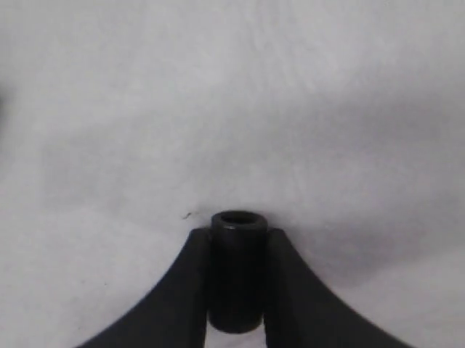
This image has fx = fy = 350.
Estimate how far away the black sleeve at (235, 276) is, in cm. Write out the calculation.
Real size ≈ 3.8 cm
Edge pixels: (231, 333), (240, 211)
Size in the image = √((240 − 231)² + (333 − 211)²) = 122 px
Distance from the camera = focal length × real size / size in the image = 350 × 3.8 / 122 = 10.9 cm
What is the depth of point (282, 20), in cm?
11.8
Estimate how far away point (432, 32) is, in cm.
11.7
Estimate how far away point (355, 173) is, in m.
0.123
